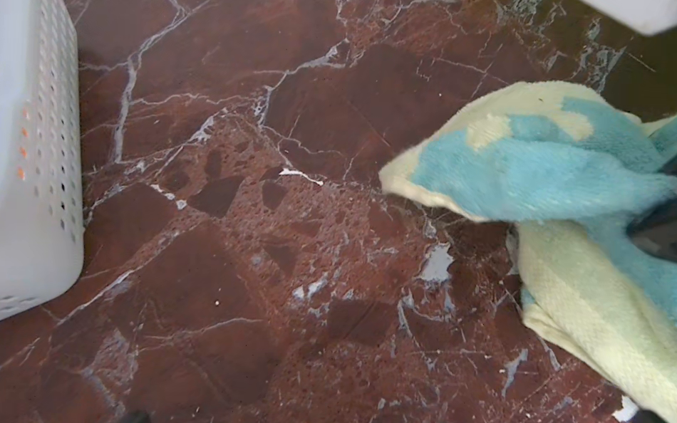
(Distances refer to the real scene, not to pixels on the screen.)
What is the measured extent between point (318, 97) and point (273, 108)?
29mm

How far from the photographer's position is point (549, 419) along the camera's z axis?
0.205 meters

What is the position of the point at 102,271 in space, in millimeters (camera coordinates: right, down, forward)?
(-125, 29, 280)

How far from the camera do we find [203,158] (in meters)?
0.298

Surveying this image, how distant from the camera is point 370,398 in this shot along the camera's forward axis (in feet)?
0.738

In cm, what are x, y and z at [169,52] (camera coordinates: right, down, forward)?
(-11.5, -10.5, 34.1)

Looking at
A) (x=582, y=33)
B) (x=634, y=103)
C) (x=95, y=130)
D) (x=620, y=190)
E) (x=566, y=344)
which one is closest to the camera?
(x=620, y=190)

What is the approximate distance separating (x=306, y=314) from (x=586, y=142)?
14.9 centimetres

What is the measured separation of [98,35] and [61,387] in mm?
228

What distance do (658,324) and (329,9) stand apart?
265 millimetres

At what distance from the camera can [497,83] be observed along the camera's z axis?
278 mm

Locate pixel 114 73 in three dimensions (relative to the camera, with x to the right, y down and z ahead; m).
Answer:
(-0.151, -0.090, 0.342)

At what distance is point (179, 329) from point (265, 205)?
72 millimetres

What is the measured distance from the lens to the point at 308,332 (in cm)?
24.3

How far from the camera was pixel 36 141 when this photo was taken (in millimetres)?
236

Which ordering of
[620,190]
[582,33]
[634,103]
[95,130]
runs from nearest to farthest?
[620,190], [634,103], [582,33], [95,130]

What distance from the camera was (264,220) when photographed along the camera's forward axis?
0.894 feet

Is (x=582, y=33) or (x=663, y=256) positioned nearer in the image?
(x=663, y=256)

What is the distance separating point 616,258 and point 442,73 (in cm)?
15.6

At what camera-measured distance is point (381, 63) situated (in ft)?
0.987

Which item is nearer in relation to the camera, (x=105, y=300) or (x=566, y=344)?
(x=566, y=344)

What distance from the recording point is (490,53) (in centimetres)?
28.8

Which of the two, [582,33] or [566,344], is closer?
[566,344]
